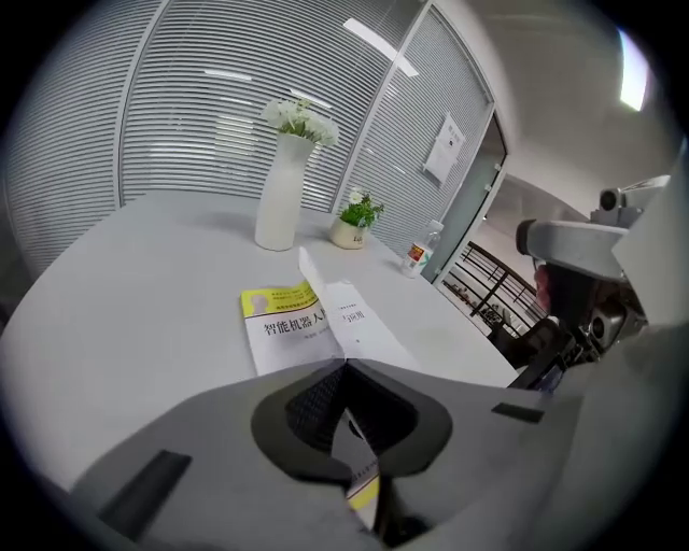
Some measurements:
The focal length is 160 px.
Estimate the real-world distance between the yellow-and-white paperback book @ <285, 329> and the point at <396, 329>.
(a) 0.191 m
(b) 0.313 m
a

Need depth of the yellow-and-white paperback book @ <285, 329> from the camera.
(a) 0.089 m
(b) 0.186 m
b

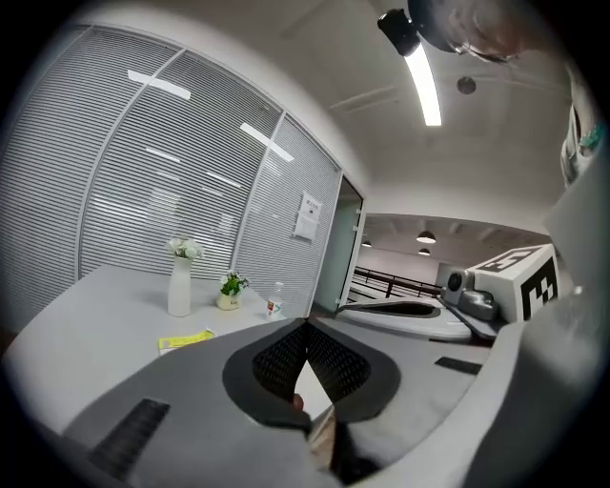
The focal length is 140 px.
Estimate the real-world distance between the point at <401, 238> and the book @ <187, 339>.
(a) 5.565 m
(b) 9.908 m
a

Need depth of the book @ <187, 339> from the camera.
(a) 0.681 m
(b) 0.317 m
b

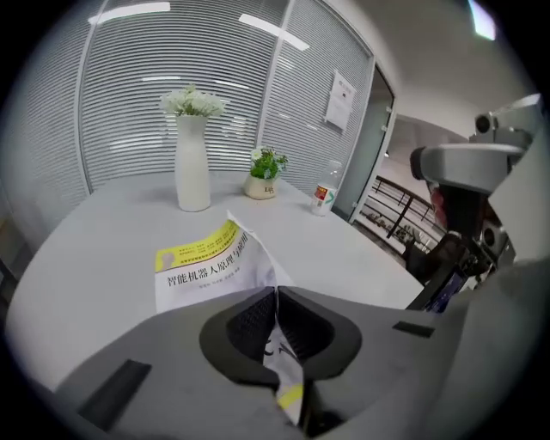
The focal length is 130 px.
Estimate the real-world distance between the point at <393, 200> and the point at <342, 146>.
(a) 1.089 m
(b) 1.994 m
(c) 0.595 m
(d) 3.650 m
b

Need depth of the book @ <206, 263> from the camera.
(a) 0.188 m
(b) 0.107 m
a

